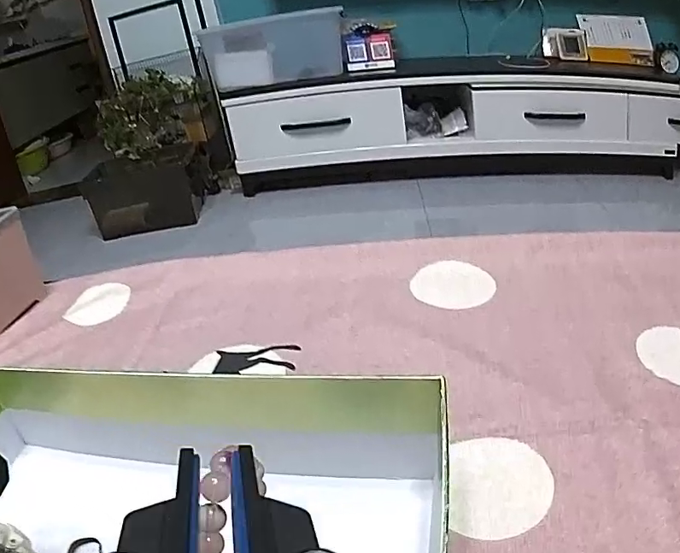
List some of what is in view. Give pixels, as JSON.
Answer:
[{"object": "box", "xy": [439, 458]}, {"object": "pink bead bracelet", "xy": [212, 527]}]

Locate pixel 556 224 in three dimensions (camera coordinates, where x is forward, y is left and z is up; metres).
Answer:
(1.492, -0.660, 0.165)

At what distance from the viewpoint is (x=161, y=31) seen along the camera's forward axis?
1.83 m

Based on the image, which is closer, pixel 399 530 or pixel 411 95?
pixel 399 530

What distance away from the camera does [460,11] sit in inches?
70.69

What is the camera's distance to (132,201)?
1692mm

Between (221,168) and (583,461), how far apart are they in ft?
6.11

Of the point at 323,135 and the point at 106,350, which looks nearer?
the point at 106,350

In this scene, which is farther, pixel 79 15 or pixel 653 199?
pixel 79 15

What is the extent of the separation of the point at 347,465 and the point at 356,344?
0.12 m

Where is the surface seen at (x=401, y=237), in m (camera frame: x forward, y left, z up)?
(1.499, -0.176, 0.112)

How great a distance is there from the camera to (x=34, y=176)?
2782 mm

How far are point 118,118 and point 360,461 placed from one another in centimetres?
185.8

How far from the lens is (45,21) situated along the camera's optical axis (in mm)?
3268

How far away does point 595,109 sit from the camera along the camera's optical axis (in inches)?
64.40

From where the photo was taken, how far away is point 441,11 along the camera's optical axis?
180.3 cm

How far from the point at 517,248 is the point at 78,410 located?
0.39 metres

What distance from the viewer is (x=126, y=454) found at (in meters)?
0.28
